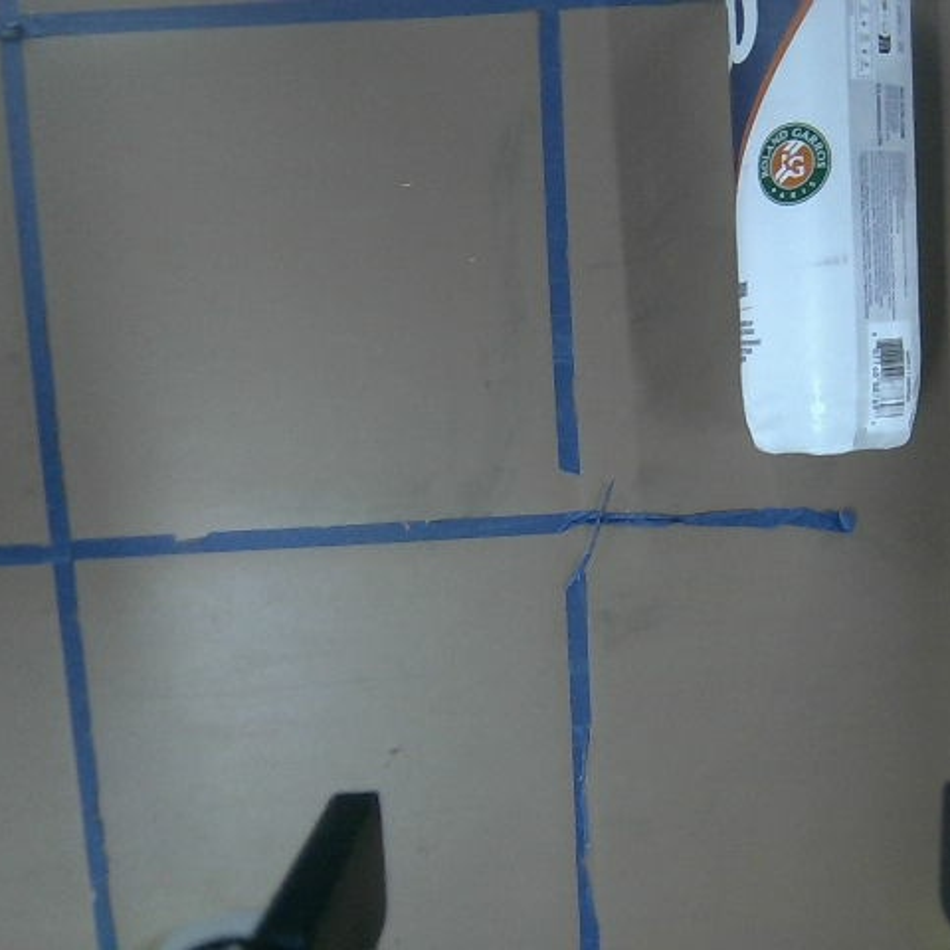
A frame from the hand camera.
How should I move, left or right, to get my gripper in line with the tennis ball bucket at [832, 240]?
Right.

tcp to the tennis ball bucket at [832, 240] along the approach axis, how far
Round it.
Approximately 8in.

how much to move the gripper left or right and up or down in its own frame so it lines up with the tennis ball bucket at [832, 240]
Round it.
Right by 3in, up by 5in.

